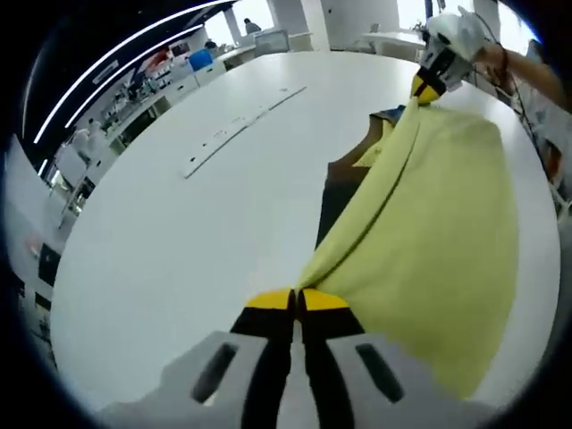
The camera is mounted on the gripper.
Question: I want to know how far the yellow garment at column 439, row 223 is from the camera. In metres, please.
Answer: about 0.123 meters

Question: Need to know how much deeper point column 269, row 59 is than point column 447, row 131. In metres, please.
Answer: about 0.456 meters

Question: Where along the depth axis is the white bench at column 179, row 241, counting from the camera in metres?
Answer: about 0.181 meters

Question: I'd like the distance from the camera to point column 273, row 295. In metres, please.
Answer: about 0.102 meters

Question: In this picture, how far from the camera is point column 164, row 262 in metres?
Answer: about 0.170 meters

